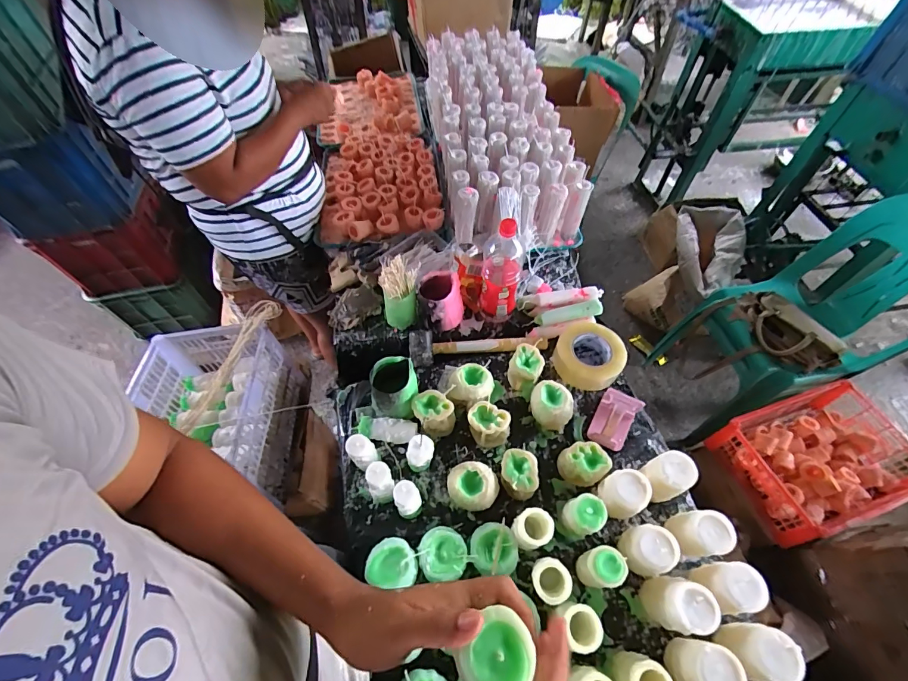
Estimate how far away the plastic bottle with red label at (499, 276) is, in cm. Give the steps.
Edges: (506, 217), (497, 321)
Physical size across the line of sight ≈ 21.2 cm
Size in the image = √((506 - 497)² + (321 - 217)²) = 104 px
Focal length ≈ 410 px
Depth = focal length · physical size / size in the image = 410 · 21.2 / 104 = 83.6 cm
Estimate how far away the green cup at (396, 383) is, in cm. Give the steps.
Edges: (395, 356), (395, 418)
Physical size across the line of sight ≈ 11.5 cm
Size in the image = 418 - 356 = 62 px
Depth = focal length · physical size / size in the image = 410 · 11.5 / 62 = 76.0 cm
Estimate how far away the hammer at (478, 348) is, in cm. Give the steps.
Edges: (409, 346), (547, 346)
Physical size across the line of sight ≈ 29.1 cm
Size in the image = 547 - 409 = 138 px
Depth = focal length · physical size / size in the image = 410 · 29.1 / 138 = 86.5 cm
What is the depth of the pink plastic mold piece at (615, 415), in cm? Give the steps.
Edges: (627, 395), (601, 446)
Physical size across the line of sight ≈ 10.4 cm
Size in the image = √((627 - 601)² + (446 - 395)²) = 57 px
Depth = focal length · physical size / size in the image = 410 · 10.4 / 57 = 74.8 cm
